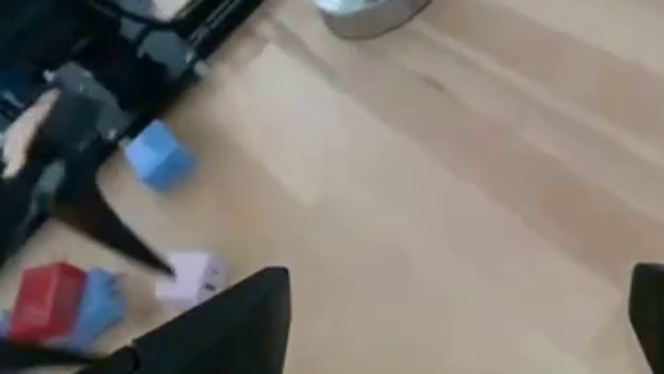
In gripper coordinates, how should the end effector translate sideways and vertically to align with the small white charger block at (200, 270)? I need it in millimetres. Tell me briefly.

Shift 177 mm left and 174 mm down.

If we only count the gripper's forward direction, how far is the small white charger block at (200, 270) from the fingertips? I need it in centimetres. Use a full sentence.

The small white charger block at (200, 270) lies ahead of the gripper tips, along the gripper axis, by 33.5 cm.

